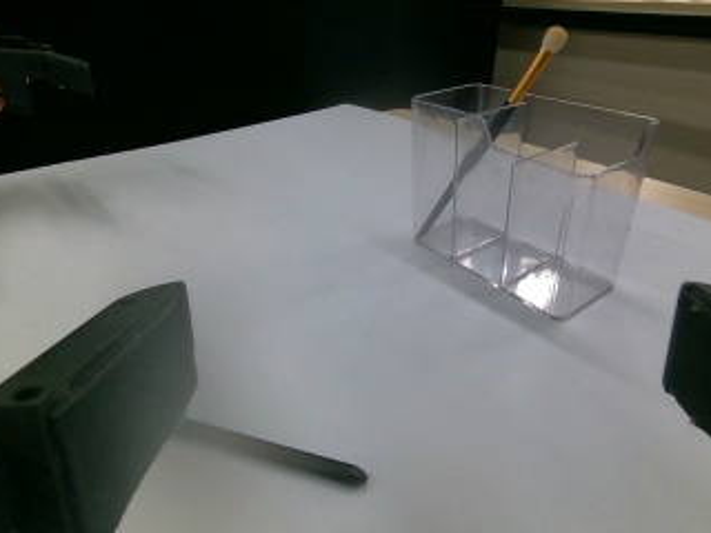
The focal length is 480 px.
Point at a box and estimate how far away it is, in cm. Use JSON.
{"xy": [534, 198], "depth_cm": 24.6}
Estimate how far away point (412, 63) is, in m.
1.203
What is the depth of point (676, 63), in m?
1.301
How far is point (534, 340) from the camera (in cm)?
25.3
